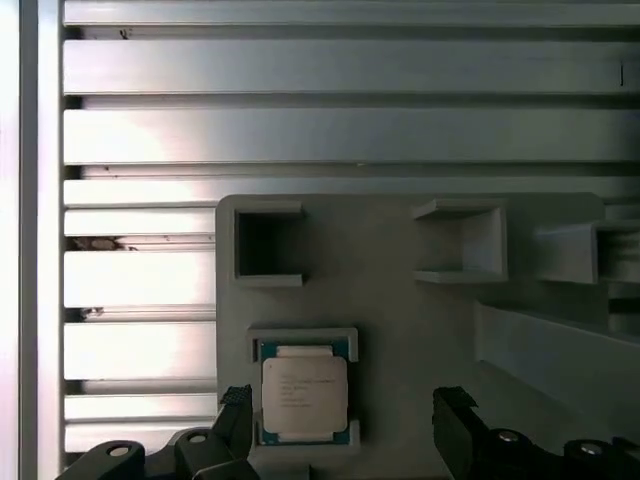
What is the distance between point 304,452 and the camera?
0.20 meters

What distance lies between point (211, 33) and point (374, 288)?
0.17 m

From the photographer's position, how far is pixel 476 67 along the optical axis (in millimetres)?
226

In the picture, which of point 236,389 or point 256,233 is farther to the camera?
point 256,233

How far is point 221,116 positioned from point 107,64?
0.07 m

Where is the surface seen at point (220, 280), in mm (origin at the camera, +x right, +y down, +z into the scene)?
(-54, 19, 214)

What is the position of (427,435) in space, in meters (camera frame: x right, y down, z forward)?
(0.059, 0.104, 0.214)

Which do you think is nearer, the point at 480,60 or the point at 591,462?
the point at 591,462

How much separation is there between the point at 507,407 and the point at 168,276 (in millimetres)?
201

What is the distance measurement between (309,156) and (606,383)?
0.17m

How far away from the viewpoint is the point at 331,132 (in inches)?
8.76

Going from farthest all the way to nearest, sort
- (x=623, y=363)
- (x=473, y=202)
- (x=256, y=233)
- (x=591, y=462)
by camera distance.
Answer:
(x=256, y=233) > (x=473, y=202) > (x=623, y=363) > (x=591, y=462)

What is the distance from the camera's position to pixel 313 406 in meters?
0.20

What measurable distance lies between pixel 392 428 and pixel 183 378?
0.12 m

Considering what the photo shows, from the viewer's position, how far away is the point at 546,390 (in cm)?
15.6

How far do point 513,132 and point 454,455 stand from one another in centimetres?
18.2

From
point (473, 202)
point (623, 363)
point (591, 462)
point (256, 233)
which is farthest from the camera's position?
point (256, 233)

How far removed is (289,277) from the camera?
0.18 meters

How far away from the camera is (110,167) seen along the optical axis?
22.1cm

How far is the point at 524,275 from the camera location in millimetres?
218

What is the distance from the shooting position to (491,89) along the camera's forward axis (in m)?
0.23

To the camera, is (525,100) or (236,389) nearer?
(236,389)

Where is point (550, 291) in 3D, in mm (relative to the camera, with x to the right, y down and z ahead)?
(128, 26, 218)
